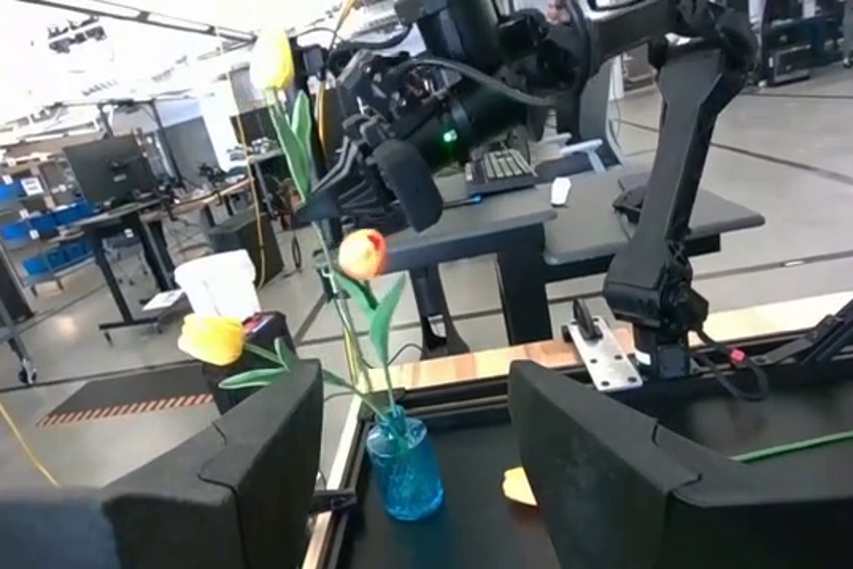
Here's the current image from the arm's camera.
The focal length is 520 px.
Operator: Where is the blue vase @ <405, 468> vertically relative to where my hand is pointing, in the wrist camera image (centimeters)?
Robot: 27.5 centimetres down.
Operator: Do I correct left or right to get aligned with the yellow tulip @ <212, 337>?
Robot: Left.
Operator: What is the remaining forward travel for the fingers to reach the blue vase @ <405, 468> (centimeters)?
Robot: Approx. 31.2 centimetres.
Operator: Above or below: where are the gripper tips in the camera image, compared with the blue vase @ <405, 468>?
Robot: Above.
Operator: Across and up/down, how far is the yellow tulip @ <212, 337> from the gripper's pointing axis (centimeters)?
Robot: 12.1 centimetres left; 9.5 centimetres down.
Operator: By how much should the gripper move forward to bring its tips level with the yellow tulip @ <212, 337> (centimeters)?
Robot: Approx. 22.4 centimetres.
